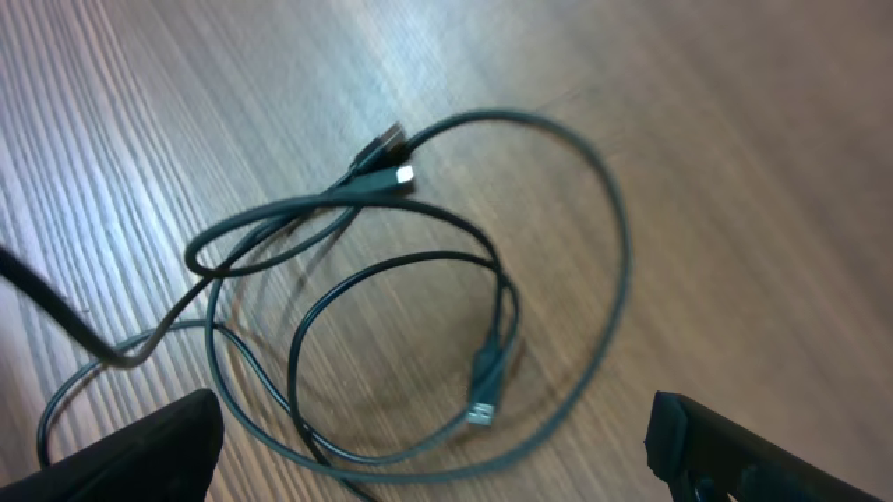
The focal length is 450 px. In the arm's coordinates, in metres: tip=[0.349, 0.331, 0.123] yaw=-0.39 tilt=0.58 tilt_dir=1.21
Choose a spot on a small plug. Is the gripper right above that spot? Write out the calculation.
Small plug: at (484, 391)
Spot straight below the gripper: (448, 360)
Gap right in the picture ~ 0.019 m
Gap up in the picture ~ -0.014 m
Picture right, in the arm's axes = (cos(yaw), sin(yaw)) = (cos(-0.39), sin(-0.39)) = (0.925, -0.380)
Picture up, in the arm's axes = (-sin(yaw), cos(yaw)) = (0.380, 0.925)
Move = gap right * picture right + gap up * picture up = 0.019 * (0.925, -0.380) + (-0.014) * (0.380, 0.925) = (0.012, -0.020) m
New position = tip + move = (0.349, 0.331) + (0.012, -0.020) = (0.361, 0.311) m
Distance to move = sqrt(0.012**2 + (-0.020)**2) = 0.023 m
Lined up (within 0.02 m)? 0.023 >= 0.02, so no
